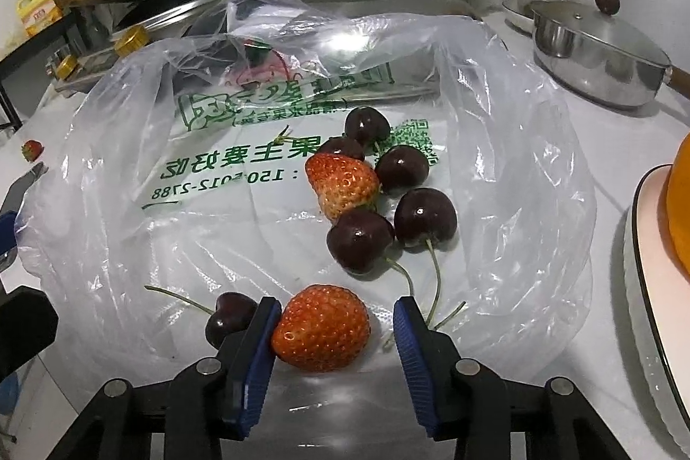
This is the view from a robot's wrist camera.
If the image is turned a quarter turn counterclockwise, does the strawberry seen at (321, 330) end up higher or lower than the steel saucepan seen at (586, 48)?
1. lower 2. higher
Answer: 1.
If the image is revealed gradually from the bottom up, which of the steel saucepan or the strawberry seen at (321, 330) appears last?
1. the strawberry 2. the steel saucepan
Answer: 2.
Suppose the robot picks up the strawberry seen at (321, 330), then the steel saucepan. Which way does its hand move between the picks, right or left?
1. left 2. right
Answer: 2.
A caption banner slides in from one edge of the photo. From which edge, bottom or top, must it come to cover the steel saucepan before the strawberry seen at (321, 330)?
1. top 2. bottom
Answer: 1.
